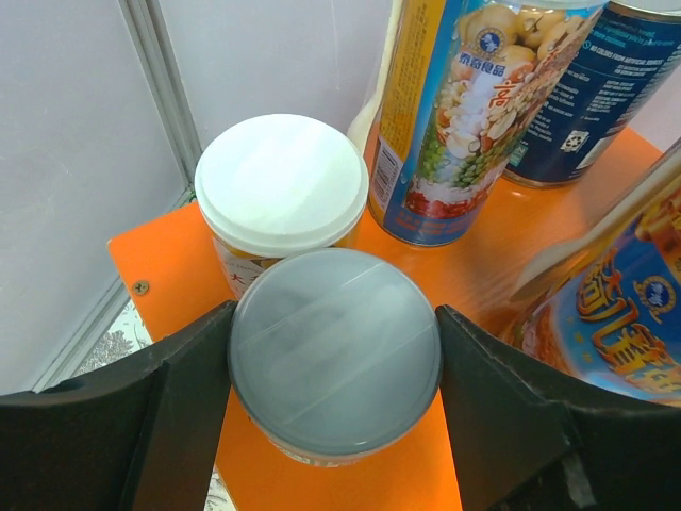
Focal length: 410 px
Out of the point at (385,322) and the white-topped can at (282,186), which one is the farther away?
The white-topped can at (282,186)
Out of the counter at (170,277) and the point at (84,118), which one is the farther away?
The point at (84,118)
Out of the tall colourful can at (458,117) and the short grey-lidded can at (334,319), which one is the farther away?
The tall colourful can
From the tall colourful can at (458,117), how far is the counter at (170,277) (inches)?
About 6.1 inches
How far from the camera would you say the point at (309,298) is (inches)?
About 5.3 inches
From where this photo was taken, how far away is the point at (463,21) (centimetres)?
About 12.9 centimetres
